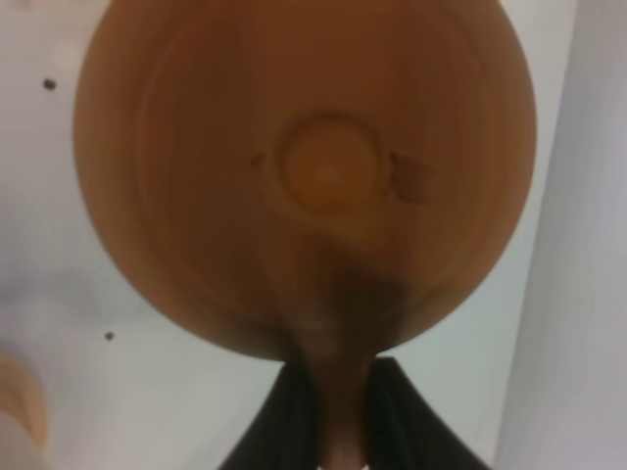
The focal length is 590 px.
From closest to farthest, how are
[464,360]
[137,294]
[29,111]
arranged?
[29,111]
[137,294]
[464,360]

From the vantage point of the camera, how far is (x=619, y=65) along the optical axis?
1.279 feet

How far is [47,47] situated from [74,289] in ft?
0.209

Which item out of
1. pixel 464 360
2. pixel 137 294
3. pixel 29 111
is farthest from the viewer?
pixel 464 360

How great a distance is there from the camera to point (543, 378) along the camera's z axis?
42.5 cm

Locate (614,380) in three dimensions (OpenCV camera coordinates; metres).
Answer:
(0.204, 0.095, 0.402)

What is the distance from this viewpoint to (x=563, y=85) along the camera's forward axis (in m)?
0.344

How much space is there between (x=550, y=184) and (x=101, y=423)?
299mm

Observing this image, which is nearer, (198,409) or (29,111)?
(29,111)

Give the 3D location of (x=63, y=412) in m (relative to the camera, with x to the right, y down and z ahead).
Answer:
(-0.073, 0.051, 0.176)

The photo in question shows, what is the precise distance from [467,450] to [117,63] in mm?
116

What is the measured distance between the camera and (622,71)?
0.395 meters

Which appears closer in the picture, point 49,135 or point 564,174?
point 49,135

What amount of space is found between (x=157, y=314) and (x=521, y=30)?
0.222m

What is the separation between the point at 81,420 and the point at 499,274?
0.262m

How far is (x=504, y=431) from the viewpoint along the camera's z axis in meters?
0.448

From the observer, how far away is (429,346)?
1.093ft

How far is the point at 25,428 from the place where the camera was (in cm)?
16.4

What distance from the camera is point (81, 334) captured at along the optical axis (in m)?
0.170

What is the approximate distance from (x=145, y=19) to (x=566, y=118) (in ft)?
0.965

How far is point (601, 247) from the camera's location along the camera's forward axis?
39.0 centimetres

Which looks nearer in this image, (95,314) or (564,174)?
(95,314)

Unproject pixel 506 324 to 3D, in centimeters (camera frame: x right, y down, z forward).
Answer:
(13.0, 5.7, 39.8)
